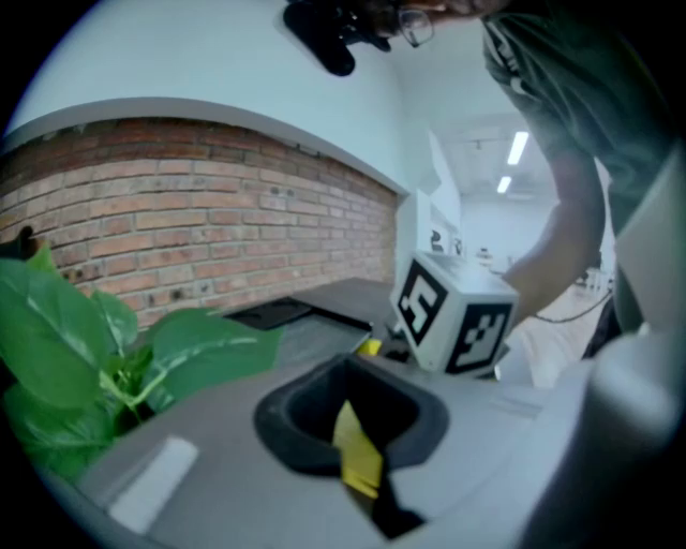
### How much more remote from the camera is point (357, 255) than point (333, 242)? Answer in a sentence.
Relative to the camera, point (357, 255) is deeper than point (333, 242) by 16 centimeters.

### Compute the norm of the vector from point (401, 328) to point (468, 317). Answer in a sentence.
The actual distance between point (401, 328) and point (468, 317) is close to 7 centimeters.

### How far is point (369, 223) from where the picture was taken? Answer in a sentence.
In camera coordinates, point (369, 223) has a depth of 105 centimeters.

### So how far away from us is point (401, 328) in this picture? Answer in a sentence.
From the viewpoint of this photo, point (401, 328) is 14 centimeters away.

